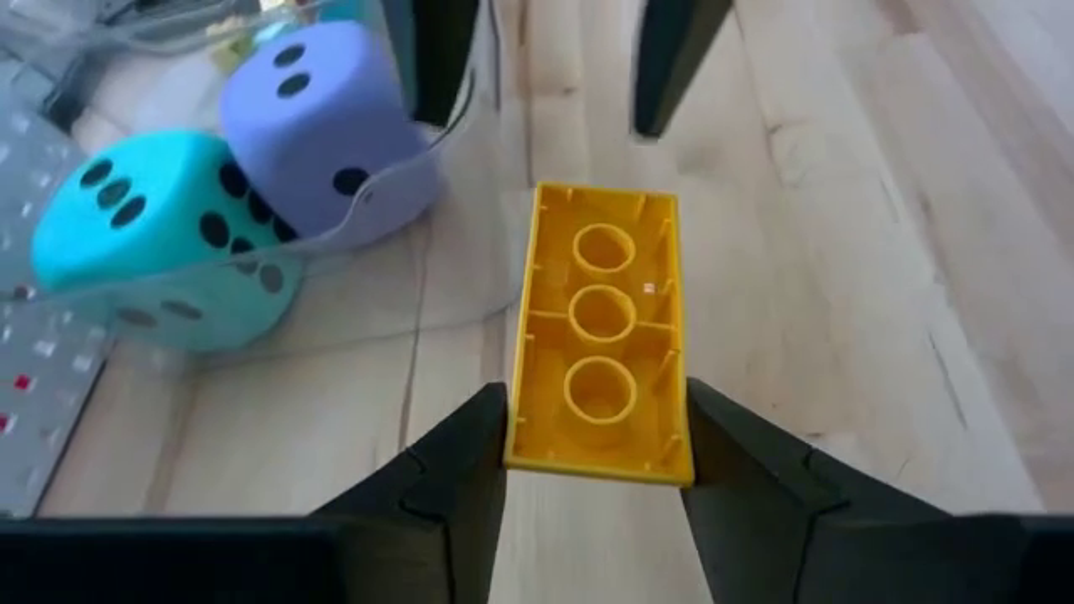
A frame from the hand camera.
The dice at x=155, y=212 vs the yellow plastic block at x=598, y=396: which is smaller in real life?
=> The yellow plastic block.
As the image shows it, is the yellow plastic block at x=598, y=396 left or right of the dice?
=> Right.
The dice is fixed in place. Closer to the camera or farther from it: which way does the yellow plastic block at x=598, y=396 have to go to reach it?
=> Farther.
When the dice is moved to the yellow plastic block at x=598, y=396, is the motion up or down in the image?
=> Down.
